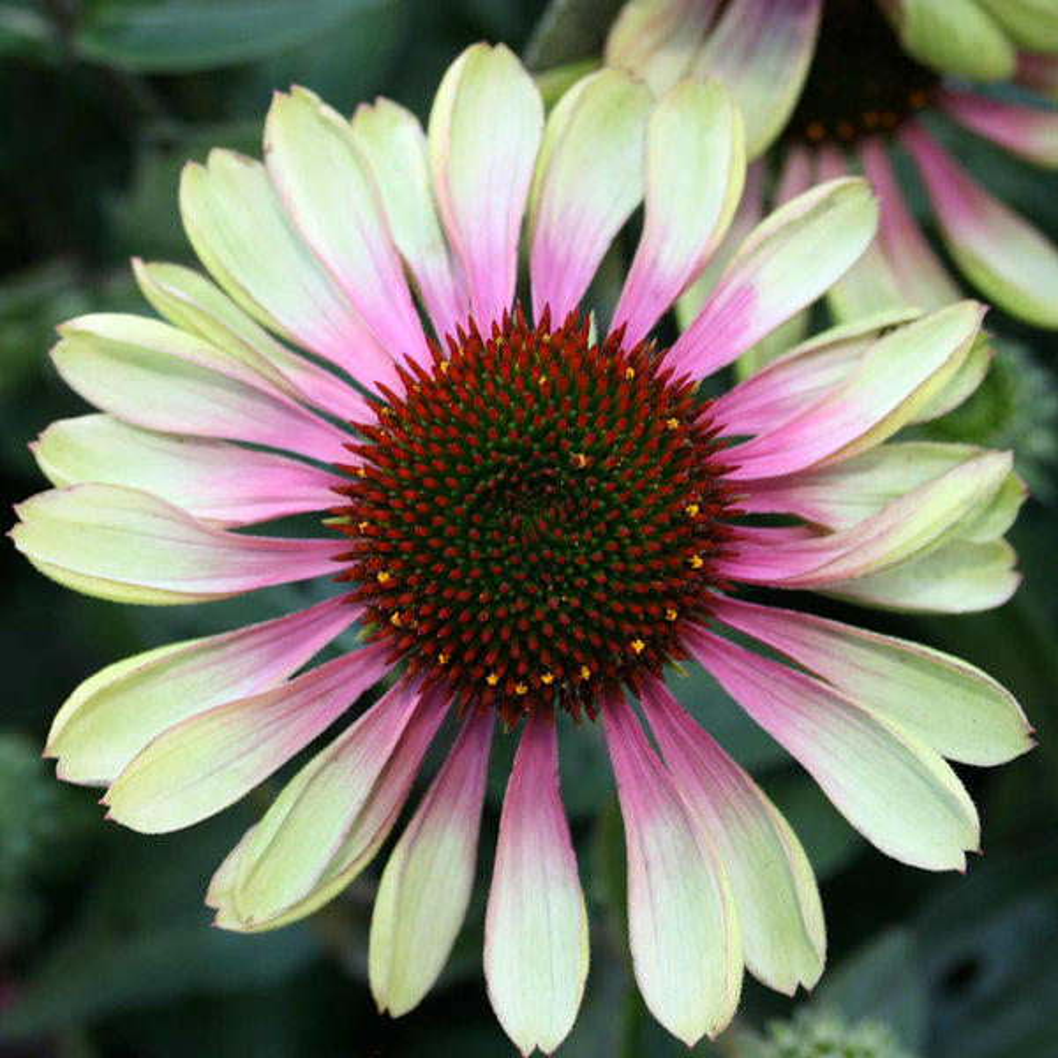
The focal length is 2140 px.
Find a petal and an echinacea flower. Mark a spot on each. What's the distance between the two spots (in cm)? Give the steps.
Petal: pixel (672, 894), depth ≈ 18.3 cm
Echinacea flower: pixel (522, 533), depth ≈ 19.1 cm
Difference across the image ≈ 3.3 cm
Depth difference = 19.1 - 18.3 = 0.8 cm
Distance = sqrt(difference across the image^2 + depth difference^2) = sqrt(3.3^2 + 0.8^2) = 3.4 cm
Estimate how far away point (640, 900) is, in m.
0.184
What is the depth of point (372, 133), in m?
0.201
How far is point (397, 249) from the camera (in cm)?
20.1
